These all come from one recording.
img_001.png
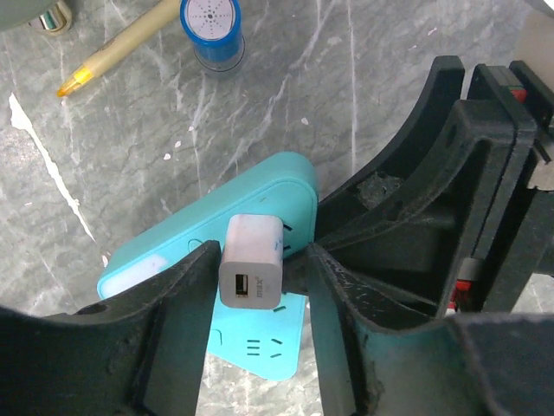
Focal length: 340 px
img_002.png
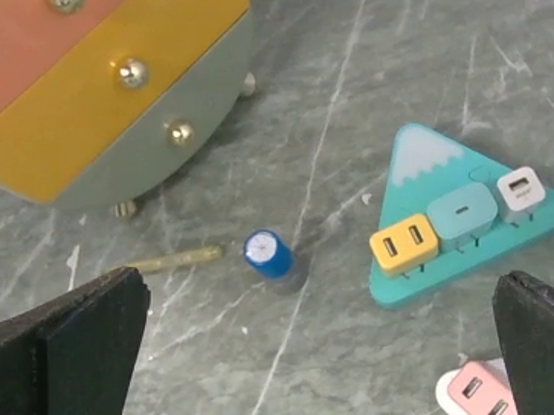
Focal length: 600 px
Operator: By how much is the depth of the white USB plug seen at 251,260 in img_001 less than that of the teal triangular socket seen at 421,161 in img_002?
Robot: 30.7 cm.
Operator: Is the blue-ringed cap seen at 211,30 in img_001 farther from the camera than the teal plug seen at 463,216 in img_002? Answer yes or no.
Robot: No.
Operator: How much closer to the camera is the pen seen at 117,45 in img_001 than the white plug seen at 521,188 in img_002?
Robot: 18.9 cm.
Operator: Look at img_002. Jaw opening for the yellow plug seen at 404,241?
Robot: 4.1 cm.
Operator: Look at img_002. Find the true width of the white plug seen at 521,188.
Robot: 2.8 cm.
